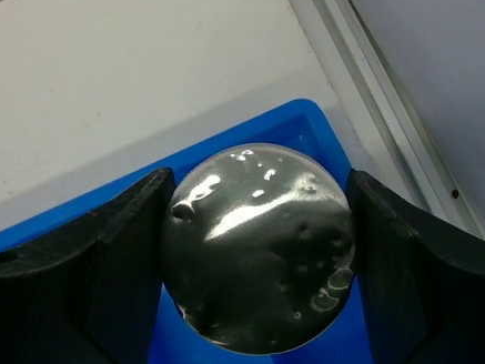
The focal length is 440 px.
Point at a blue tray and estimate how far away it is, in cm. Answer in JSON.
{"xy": [182, 360], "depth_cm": 31.4}
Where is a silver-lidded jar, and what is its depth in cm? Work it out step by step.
Pixel: (256, 238)
Endpoints: (257, 144), (257, 353)
Size in the image = 353 - 144 = 209 px
True size ≈ 5.5 cm
Distance from the camera = focal length × true size / size in the image = 440 × 5.5 / 209 = 11.6 cm
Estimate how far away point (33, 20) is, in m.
0.379
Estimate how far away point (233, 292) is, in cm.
11.4
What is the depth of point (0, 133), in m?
0.358
